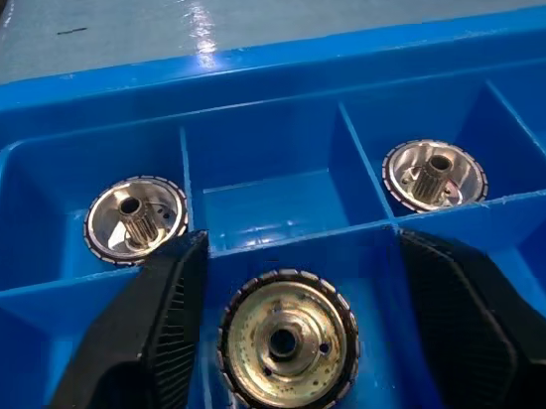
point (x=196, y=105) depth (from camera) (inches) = 5
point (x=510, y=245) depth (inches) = 6
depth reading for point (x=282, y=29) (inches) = 9
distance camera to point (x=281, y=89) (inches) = 5
